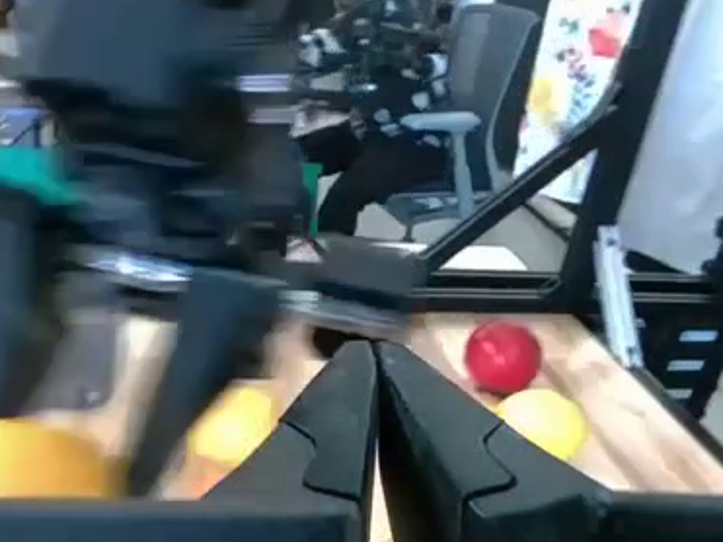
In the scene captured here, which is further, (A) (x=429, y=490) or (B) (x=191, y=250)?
(B) (x=191, y=250)

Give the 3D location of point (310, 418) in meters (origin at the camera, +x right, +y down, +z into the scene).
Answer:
(-0.006, 0.017, 0.075)

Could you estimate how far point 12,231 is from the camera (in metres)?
0.177

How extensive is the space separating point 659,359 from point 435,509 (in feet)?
2.620

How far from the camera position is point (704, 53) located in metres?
2.331

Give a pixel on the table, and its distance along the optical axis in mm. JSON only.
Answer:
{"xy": [427, 433], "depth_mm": 73}

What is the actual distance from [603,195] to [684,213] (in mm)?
2144

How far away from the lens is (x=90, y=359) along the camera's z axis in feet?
1.533

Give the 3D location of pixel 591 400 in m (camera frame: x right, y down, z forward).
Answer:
(0.209, 0.119, 0.593)

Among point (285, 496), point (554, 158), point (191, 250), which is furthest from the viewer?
point (554, 158)

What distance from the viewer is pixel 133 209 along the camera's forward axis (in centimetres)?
19.3

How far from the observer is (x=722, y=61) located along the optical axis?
2315mm

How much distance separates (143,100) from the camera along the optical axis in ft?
0.504

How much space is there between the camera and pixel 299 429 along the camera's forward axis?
72mm

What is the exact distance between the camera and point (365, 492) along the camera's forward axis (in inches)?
2.42

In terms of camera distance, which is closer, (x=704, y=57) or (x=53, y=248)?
(x=53, y=248)

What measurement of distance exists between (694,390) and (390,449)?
2.758 feet

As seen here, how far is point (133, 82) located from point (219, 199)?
5.1 cm
